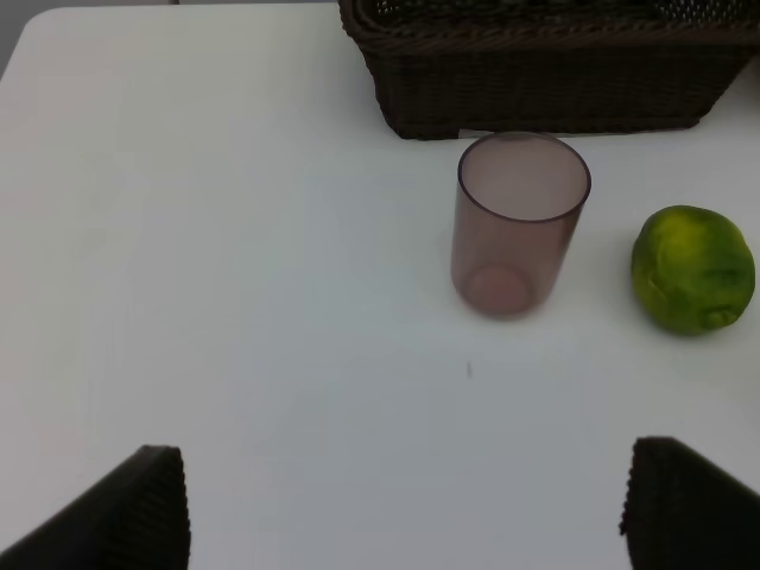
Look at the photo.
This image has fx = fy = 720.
Input: Tell me the along-axis distance from the gripper's tips to the mauve cup at pixel x=519, y=227.
A) 19.5 inches B) 4.5 inches C) 40.3 inches D) 9.4 inches
Output: D
Input: How far is the mauve cup at pixel x=519, y=227 laterally from where the fingertips are?
A) 2.5 inches left B) 2.5 inches right
Output: B
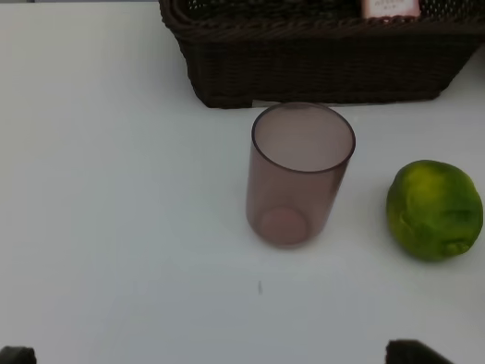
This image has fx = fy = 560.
Input: Tell me the along-axis distance from the gripper's tips to the cup at pixel x=297, y=173.
A) 18.5 inches B) 9.3 inches
Output: B
Input: How far is the dark basket at pixel x=318, y=66 laterally from where the fingertips are?
A) 4.2 inches left B) 4.2 inches right
Output: B
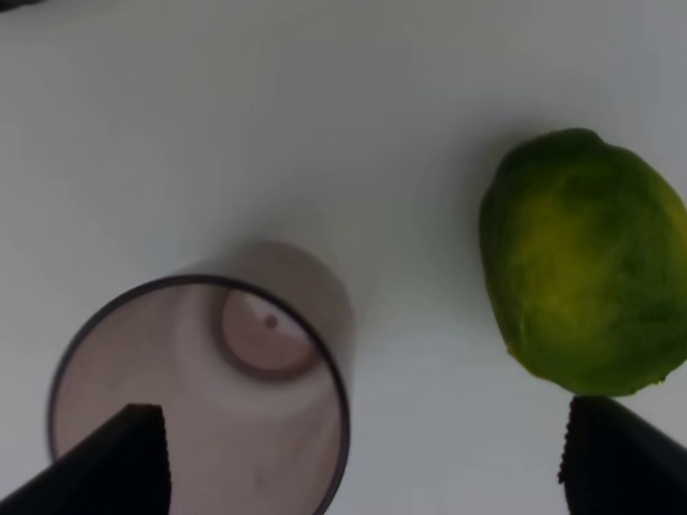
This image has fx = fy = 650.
Input: Tell me the along-axis distance from the gripper's tips to the green fruit at pixel x=585, y=263.
A) 2.1 inches B) 0.9 inches C) 1.4 inches D) 0.6 inches
Output: A
Input: How far is the green fruit at pixel x=585, y=263 laterally from where the fingertips are?
A) 2.3 inches right B) 2.3 inches left
Output: A
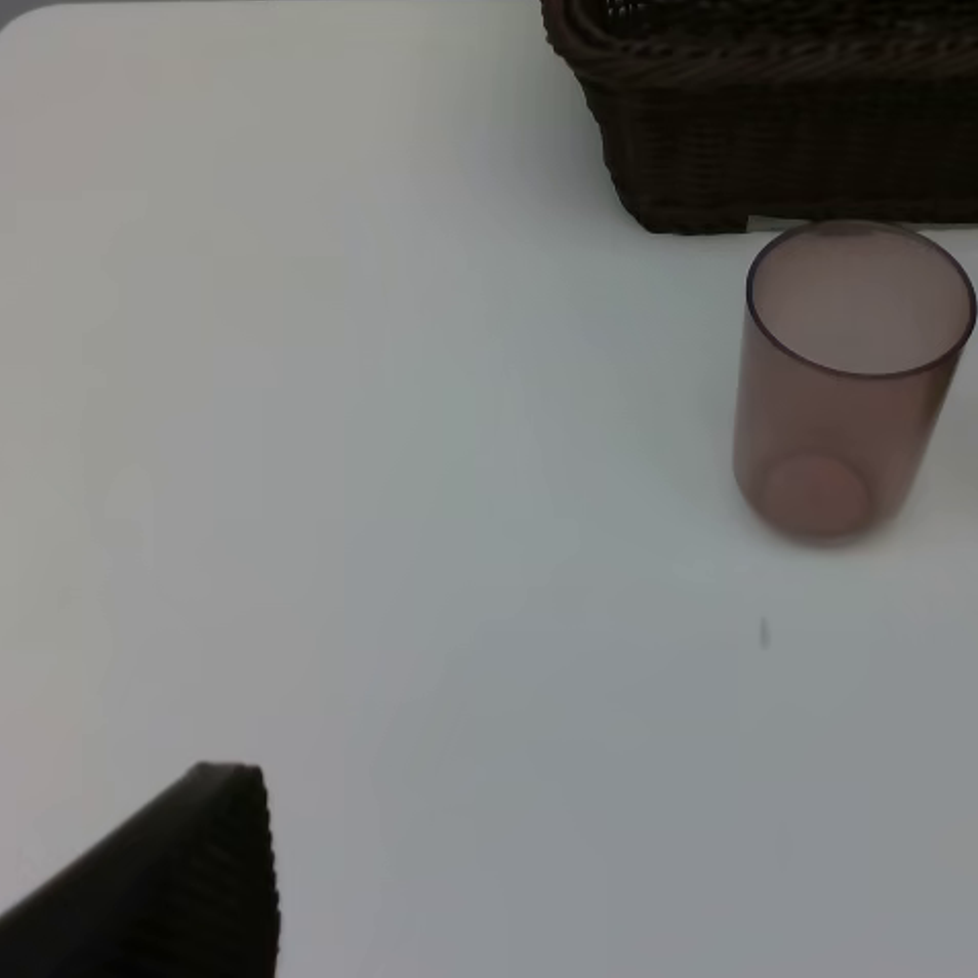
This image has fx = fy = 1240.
Input: Tell me the along-axis distance from the gripper's tips to the mauve cup at pixel x=853, y=386.
A) 14.3 inches B) 6.1 inches C) 9.4 inches D) 4.0 inches
Output: C
Input: How far is the mauve cup at pixel x=853, y=386 laterally from where the fingertips are?
A) 2.6 inches right B) 2.6 inches left
Output: A
